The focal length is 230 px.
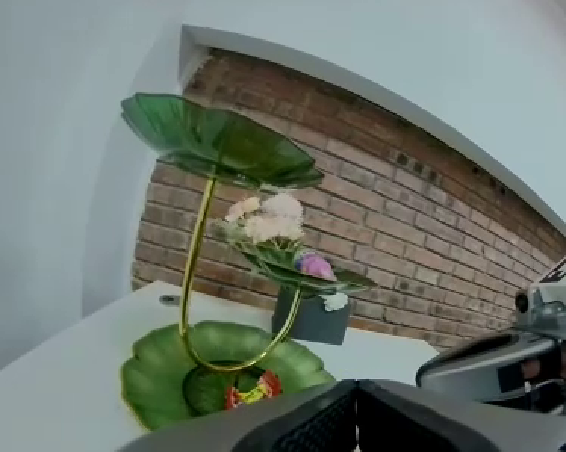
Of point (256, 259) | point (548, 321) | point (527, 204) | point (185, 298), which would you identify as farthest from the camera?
point (527, 204)

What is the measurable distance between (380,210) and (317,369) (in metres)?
0.561

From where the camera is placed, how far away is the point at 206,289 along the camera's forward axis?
2.272ft

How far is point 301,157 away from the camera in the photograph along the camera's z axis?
0.496ft

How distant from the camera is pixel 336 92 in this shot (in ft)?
2.300

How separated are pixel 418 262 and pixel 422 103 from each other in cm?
51.5

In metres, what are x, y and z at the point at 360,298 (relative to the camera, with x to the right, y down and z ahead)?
(0.249, 0.236, 0.690)

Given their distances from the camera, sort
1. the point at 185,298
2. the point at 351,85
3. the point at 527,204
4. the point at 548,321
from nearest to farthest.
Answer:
the point at 548,321, the point at 185,298, the point at 351,85, the point at 527,204

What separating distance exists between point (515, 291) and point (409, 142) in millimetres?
875

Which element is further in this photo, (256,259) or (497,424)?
(256,259)

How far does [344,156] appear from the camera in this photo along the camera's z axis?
27.52 inches

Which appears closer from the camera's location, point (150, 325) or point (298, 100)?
point (150, 325)

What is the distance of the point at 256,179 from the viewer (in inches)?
7.26

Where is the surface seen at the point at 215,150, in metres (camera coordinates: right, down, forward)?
(-0.043, -0.047, 0.149)

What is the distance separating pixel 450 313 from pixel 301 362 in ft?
2.447

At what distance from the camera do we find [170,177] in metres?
0.698

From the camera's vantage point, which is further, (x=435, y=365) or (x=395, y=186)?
(x=395, y=186)

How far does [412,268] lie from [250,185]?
69.8cm

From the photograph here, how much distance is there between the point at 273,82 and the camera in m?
0.702

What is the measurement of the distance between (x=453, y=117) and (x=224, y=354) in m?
0.820

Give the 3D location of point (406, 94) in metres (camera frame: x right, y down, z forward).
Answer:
(0.312, -0.384, 0.550)

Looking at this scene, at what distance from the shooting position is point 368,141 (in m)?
0.699

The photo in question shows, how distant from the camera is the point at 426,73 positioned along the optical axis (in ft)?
1.794
